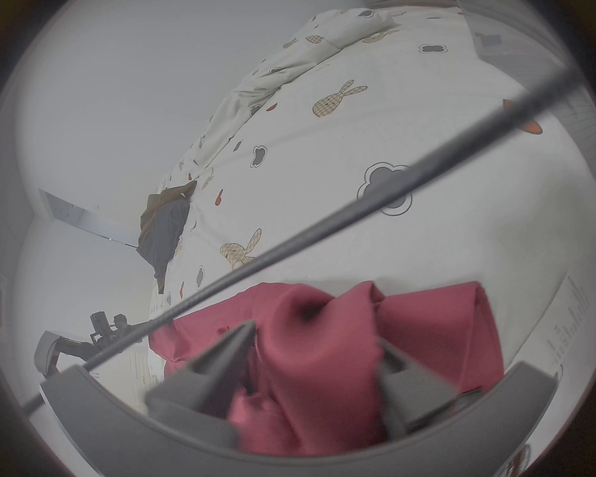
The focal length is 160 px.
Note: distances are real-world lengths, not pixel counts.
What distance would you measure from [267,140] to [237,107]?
31.5cm

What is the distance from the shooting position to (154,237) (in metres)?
0.491

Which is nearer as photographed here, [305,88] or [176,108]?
[305,88]

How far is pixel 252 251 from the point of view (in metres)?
0.189

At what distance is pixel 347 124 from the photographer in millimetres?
153

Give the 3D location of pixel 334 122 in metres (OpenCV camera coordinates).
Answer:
(0.044, -0.139, 0.167)

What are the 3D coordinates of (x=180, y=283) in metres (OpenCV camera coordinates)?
(-0.325, 0.125, 0.378)

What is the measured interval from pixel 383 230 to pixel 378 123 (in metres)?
0.112

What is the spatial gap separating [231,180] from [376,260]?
32.2 centimetres

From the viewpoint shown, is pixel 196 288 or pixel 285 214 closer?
pixel 285 214

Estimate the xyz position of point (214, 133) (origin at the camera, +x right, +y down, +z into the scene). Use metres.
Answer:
(-0.316, -0.397, 0.506)

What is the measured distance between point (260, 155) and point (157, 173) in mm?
1420

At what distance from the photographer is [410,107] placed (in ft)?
0.355

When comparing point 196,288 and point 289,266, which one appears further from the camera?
point 196,288

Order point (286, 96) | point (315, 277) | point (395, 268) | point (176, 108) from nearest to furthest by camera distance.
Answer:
point (395, 268) → point (315, 277) → point (286, 96) → point (176, 108)

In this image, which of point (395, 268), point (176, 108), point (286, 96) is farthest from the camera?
point (176, 108)

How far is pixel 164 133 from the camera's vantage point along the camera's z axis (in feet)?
2.605

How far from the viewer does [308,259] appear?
0.443 feet

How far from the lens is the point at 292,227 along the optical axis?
159 millimetres

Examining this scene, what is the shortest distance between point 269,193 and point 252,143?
7.75 inches

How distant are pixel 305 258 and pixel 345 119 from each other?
0.532ft

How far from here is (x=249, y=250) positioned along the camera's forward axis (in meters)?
0.194

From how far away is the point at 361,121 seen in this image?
142 millimetres
